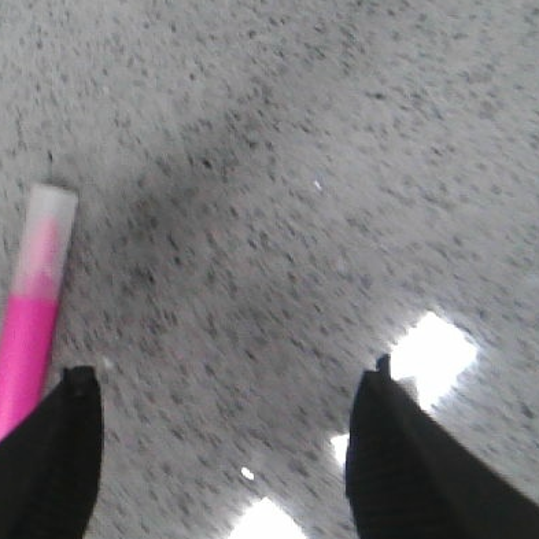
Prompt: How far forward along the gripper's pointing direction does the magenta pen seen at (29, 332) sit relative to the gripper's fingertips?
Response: 0.092 m

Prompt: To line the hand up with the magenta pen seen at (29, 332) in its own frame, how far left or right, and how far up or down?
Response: left: 0.061 m, down: 0.035 m

